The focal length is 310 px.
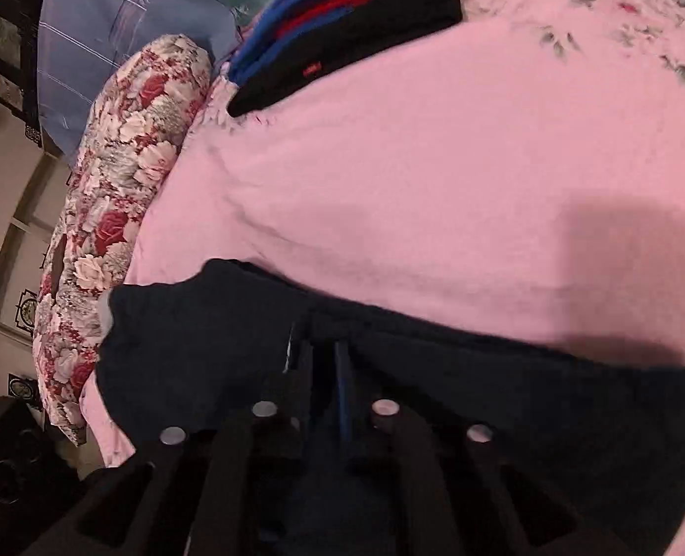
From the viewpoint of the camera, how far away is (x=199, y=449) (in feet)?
0.195

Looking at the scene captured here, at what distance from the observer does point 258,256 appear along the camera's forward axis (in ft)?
0.647

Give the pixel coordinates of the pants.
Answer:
(480, 395)

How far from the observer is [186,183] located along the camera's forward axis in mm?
353

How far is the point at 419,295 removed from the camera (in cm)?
12.2

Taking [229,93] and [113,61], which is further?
[113,61]

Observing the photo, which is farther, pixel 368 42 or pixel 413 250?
pixel 368 42

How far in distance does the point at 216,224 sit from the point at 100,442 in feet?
1.082

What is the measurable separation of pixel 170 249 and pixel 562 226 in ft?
1.169

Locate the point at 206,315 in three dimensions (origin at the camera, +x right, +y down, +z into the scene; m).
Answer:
(-0.078, 0.022, 0.162)

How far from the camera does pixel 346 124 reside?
0.628 feet

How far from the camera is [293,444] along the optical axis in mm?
64

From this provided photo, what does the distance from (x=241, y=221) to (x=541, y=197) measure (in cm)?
20.4

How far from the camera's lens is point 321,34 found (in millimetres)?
209

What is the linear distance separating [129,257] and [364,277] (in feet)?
1.474

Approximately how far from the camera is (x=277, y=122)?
253mm

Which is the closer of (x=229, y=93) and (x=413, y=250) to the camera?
(x=413, y=250)

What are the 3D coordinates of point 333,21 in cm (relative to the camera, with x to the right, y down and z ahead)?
(-0.4, -22.9, 19.9)
